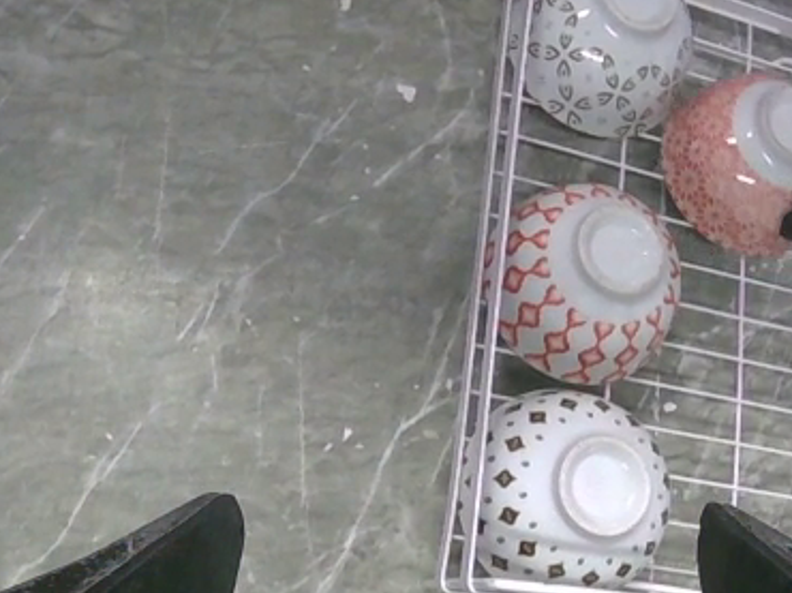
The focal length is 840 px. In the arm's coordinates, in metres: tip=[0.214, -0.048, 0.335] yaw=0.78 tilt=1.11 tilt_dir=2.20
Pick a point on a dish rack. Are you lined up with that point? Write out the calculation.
Dish rack: at (758, 394)
Going straight down, the gripper lands at: (310, 570)
Offset right in the picture ~ 0.286 m
Offset up in the picture ~ 0.116 m
Picture right, in the arm's axes = (cos(yaw), sin(yaw)) = (cos(0.78), sin(0.78)) = (0.711, 0.703)
Picture up, in the arm's axes = (-sin(yaw), cos(yaw)) = (-0.703, 0.711)
Move = offset right * picture right + offset up * picture up = 0.286 * (0.711, 0.703) + 0.116 * (-0.703, 0.711) = (0.122, 0.284) m
Target = tip + move = (0.214, -0.048) + (0.122, 0.284) = (0.336, 0.236) m
Length of the move = sqrt(0.122**2 + 0.284**2) = 0.309 m
Lined up (within 0.02 m)? 0.309 >= 0.02, so no
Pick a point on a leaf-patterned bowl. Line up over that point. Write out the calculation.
Leaf-patterned bowl: at (611, 35)
Going straight down, the gripper lands at: (310, 570)
Offset right in the picture ~ 0.142 m
Offset up in the picture ~ 0.289 m
Picture right, in the arm's axes = (cos(yaw), sin(yaw)) = (cos(0.78), sin(0.78)) = (0.711, 0.703)
Picture up, in the arm's axes = (-sin(yaw), cos(yaw)) = (-0.703, 0.711)
Move = offset right * picture right + offset up * picture up = 0.142 * (0.711, 0.703) + 0.289 * (-0.703, 0.711) = (-0.102, 0.305) m
Target = tip + move = (0.214, -0.048) + (-0.102, 0.305) = (0.112, 0.257) m
Length of the move = sqrt((-0.102)**2 + 0.305**2) = 0.322 m
Lined up before the move (within 0.02 m)? 0.322 >= 0.02, so no
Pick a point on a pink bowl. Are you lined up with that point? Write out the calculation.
Pink bowl: at (748, 146)
Going straight down, the gripper lands at: (310, 570)
Offset right in the picture ~ 0.232 m
Offset up in the picture ~ 0.242 m
Picture right, in the arm's axes = (cos(yaw), sin(yaw)) = (cos(0.78), sin(0.78)) = (0.711, 0.703)
Picture up, in the arm's axes = (-sin(yaw), cos(yaw)) = (-0.703, 0.711)
Move = offset right * picture right + offset up * picture up = 0.232 * (0.711, 0.703) + 0.242 * (-0.703, 0.711) = (-0.005, 0.335) m
Target = tip + move = (0.214, -0.048) + (-0.005, 0.335) = (0.209, 0.287) m
Length of the move = sqrt((-0.005)**2 + 0.335**2) = 0.335 m
Lined up (within 0.02 m)? 0.335 >= 0.02, so no
